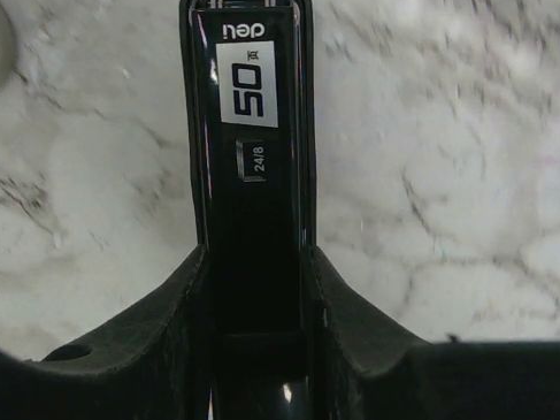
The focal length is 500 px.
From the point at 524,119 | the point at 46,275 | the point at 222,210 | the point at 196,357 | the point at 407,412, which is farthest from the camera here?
the point at 46,275

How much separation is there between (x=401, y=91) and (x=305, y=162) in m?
0.05

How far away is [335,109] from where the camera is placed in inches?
6.12

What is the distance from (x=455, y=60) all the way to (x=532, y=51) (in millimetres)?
24

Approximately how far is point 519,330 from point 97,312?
0.16 meters

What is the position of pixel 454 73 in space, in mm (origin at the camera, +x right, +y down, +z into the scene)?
(54, -42, 151)

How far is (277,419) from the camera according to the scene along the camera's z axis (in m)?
0.14

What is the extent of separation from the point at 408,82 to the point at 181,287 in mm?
94

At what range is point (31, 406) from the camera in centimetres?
4.2

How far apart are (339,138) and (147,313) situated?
9.0cm

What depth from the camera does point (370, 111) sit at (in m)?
0.16

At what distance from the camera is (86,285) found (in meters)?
0.18

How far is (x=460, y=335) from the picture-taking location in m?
0.19

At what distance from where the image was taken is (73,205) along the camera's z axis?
16.7 cm

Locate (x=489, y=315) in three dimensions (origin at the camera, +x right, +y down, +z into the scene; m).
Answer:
(0.080, 0.040, 0.191)

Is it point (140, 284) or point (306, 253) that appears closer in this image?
point (306, 253)

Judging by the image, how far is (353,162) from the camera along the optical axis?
0.535 ft

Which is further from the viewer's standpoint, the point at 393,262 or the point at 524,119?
the point at 393,262

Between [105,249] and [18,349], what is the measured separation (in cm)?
5.9

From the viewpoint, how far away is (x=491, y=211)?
17.2cm

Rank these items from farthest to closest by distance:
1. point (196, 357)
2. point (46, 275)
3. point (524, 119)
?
1. point (46, 275)
2. point (524, 119)
3. point (196, 357)

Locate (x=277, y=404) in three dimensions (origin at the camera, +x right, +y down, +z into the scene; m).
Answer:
(-0.001, 0.052, 0.136)

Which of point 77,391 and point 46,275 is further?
point 46,275
